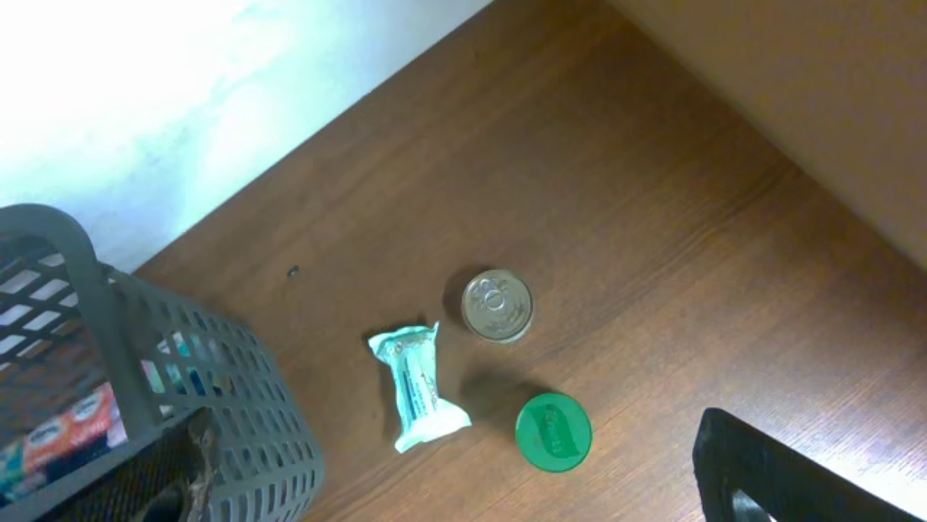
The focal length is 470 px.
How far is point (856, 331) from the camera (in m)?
0.456
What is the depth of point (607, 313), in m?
0.501
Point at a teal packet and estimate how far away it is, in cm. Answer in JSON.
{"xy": [432, 418], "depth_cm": 45.6}
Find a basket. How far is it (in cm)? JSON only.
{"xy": [97, 328], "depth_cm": 28.3}
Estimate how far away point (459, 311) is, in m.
0.530
